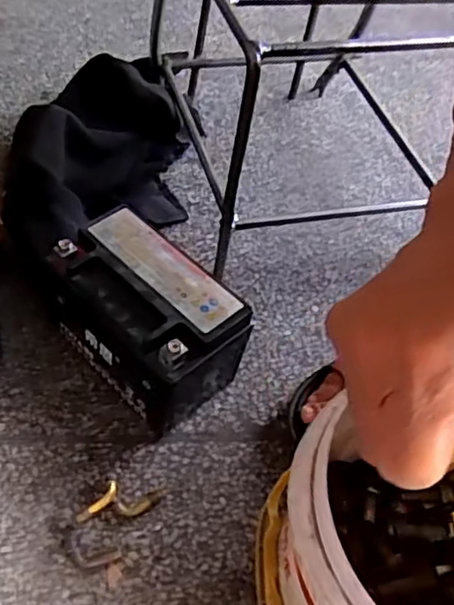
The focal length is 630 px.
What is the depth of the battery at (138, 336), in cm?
49.6
